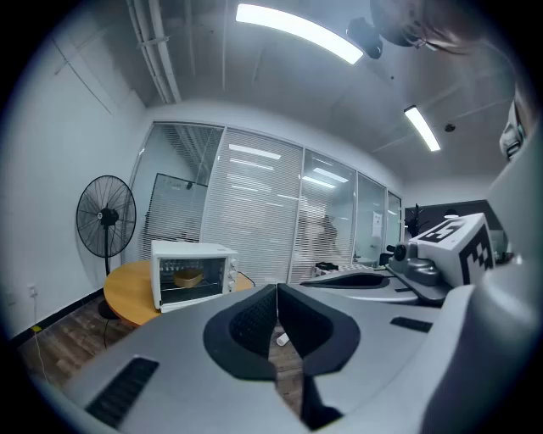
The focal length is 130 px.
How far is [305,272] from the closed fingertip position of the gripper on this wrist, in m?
1.669

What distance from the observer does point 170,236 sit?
3.926 ft

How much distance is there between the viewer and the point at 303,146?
5.441 ft

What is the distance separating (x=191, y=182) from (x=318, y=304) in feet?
5.294

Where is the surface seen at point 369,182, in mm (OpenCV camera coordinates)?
(1828, -676, 2066)

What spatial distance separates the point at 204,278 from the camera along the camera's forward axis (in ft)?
2.417

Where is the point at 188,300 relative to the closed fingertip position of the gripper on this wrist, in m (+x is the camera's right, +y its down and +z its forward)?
(-0.409, 0.338, 0.365)

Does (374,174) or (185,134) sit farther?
(374,174)

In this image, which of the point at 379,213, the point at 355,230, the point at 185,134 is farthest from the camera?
the point at 379,213

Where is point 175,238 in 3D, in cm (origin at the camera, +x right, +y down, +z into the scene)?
(-109.7, 23.2, 120.9)

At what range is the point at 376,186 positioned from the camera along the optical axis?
213.7cm

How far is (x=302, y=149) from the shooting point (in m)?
1.671

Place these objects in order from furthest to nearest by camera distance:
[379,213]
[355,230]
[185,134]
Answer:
1. [379,213]
2. [355,230]
3. [185,134]

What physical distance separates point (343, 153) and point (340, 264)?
1.841m

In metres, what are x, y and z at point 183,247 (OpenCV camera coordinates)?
(-0.435, 0.146, 0.535)

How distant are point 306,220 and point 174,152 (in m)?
1.881

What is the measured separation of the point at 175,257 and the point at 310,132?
7.230ft

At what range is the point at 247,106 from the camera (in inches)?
57.37

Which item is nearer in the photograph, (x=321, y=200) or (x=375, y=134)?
(x=321, y=200)

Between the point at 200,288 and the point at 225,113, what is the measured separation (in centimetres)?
196.7

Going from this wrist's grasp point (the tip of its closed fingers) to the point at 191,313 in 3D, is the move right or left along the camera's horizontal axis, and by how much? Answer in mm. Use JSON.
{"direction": "left", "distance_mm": 57}

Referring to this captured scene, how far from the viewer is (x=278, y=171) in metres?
1.555

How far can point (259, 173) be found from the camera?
4.865 feet

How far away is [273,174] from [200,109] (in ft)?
4.478

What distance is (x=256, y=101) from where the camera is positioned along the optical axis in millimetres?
1499

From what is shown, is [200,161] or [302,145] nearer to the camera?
[200,161]

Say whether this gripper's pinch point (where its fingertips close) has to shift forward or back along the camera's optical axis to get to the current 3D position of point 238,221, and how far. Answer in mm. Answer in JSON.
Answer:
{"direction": "forward", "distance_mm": 1284}
